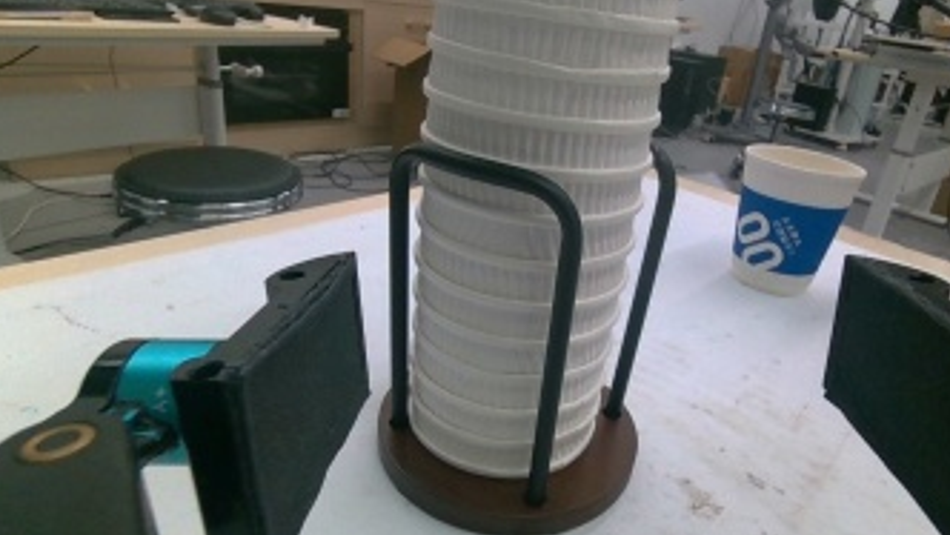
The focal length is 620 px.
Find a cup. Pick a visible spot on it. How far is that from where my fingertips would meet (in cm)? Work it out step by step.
Where the fingertips would meet: at (594, 323), depth ~ 11.4 cm
Cup: at (799, 184), depth ~ 40.1 cm
Forward = object depth - fingertip depth = 40.1 - 11.4 = 28.7 cm
Right of the fingertips ~ 15.8 cm
Down from the fingertips ~ -7.1 cm
Distance = sqrt(forward**2 + right**2 + down**2) = sqrt(28.7**2 + 15.8**2 + (-7.1)**2) = 33.5 cm
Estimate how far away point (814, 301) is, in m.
0.440
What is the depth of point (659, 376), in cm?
32.7
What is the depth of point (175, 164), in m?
1.147
